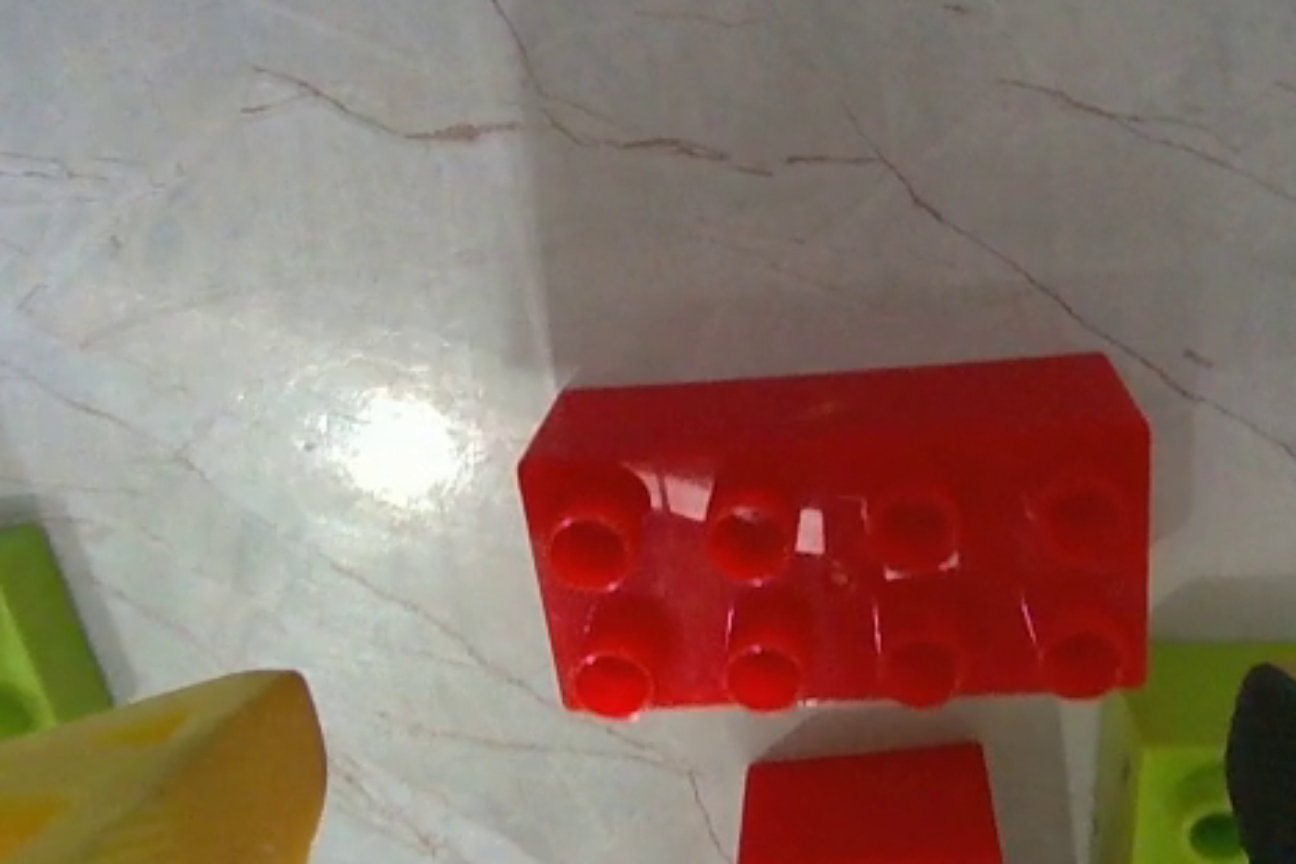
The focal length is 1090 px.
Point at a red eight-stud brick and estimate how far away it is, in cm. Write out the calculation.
Position in the image: (834, 530)
Endpoints: (534, 560), (1148, 521)
Size in the image = √((1148 − 534)² + (560 − 521)²) = 615 px
Actual size ≈ 6.3 cm
Distance = focal length × actual size ÷ size in the image = 1090 × 6.3 ÷ 615 = 11.2 cm
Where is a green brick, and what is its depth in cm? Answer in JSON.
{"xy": [1189, 815], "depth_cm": 11.8}
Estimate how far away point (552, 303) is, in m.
0.125
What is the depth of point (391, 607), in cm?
14.1
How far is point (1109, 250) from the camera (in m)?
0.119
